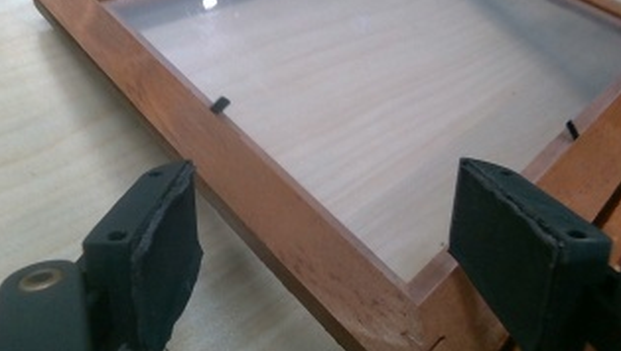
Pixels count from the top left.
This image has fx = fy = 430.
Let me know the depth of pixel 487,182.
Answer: It's about 3.5 inches away.
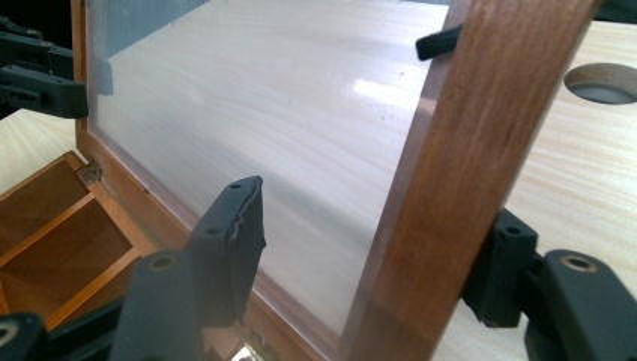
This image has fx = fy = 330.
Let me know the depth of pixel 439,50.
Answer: It's about 2.6 inches away.
